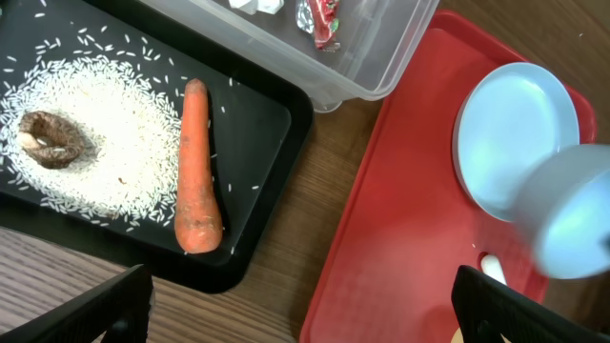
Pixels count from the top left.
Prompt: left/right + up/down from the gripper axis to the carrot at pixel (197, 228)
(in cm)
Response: Left: 8.5 centimetres and down: 7.6 centimetres

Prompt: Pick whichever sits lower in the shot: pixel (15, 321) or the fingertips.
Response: Pixel (15, 321)

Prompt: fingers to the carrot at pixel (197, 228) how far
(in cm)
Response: Roughly 17.3 centimetres

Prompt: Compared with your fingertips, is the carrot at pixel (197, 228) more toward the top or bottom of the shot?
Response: Top

